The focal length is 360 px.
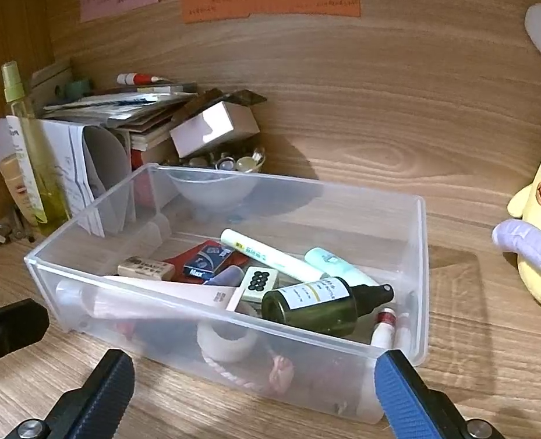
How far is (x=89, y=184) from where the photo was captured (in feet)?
1.086

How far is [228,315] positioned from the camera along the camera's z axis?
167mm

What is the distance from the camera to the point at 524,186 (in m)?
0.321

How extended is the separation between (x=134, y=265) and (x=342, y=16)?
0.308 meters

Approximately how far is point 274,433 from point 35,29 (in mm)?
620

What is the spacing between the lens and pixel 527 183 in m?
0.319

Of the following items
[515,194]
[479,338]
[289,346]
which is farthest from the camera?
[515,194]

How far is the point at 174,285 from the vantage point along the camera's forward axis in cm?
23.0

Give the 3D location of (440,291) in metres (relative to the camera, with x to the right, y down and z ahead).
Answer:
(0.146, 0.058, 0.279)

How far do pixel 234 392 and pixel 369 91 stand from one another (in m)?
0.310

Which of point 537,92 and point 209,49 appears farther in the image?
point 209,49

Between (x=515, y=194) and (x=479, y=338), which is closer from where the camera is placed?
(x=479, y=338)

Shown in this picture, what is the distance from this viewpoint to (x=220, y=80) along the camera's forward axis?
0.407 m

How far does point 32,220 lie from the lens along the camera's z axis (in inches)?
15.76

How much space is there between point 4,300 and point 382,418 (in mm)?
355

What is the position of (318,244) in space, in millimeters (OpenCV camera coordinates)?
(42, 22, 314)

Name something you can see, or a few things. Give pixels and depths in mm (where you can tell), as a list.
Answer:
- white roll (226,342): 176 mm
- dark green bottle (317,307): 211 mm
- pink flat pack (165,293)

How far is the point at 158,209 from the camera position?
35.6 centimetres
